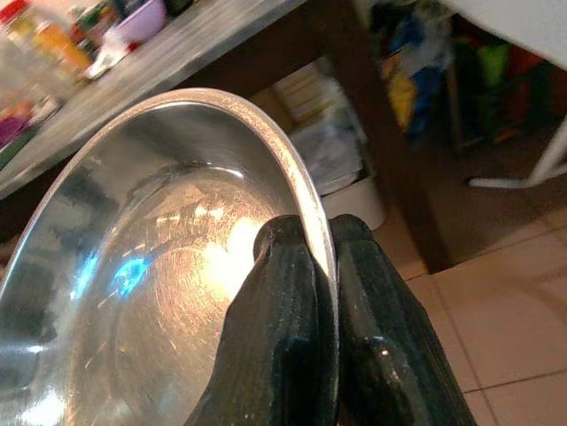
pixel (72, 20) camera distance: 0.949 metres
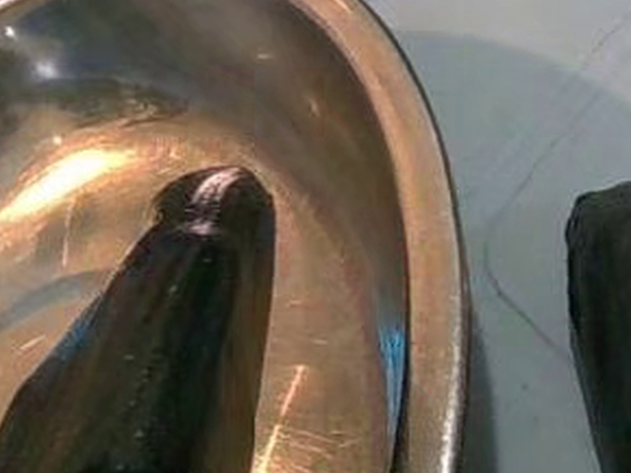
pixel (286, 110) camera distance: 0.143 metres
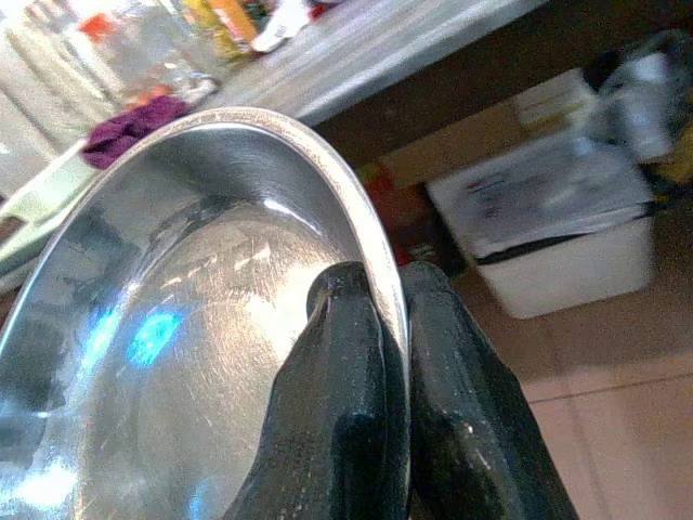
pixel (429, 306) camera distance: 0.076 metres
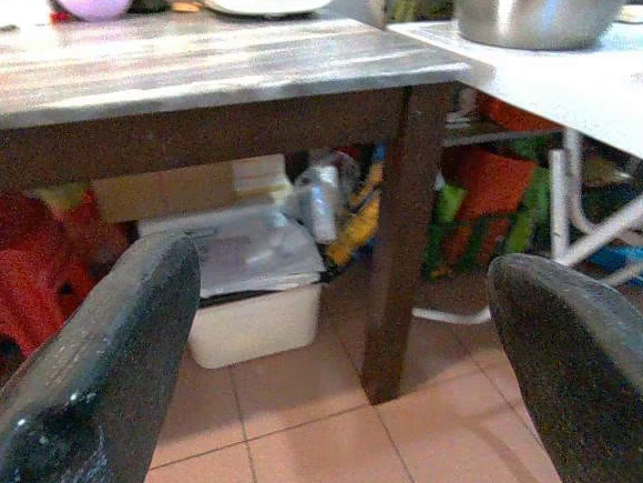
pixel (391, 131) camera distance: 0.579 metres
